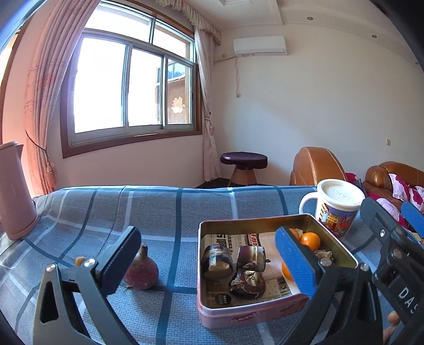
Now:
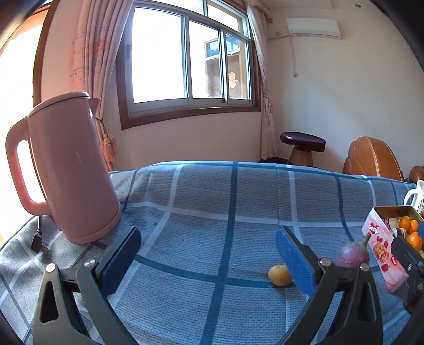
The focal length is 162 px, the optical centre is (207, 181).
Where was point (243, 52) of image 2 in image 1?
[187, 76]
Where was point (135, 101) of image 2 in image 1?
[76, 131]
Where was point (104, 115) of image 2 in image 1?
[47, 145]
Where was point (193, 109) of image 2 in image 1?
[128, 137]
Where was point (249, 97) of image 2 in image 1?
[190, 121]
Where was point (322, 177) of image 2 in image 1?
[160, 194]
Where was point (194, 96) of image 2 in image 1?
[131, 124]
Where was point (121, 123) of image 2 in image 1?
[62, 152]
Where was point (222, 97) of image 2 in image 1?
[161, 123]
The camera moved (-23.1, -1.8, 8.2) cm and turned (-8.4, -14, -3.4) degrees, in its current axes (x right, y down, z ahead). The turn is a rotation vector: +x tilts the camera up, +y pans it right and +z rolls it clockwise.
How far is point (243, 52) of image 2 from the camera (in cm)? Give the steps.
Same point in image 1: (187, 76)
Lens distortion: too large to triangulate
Estimated depth ≈ 161.3 cm
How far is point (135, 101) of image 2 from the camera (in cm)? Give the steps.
Same point in image 1: (76, 131)
Lens distortion: too large to triangulate
Estimated depth ≈ 94.5 cm
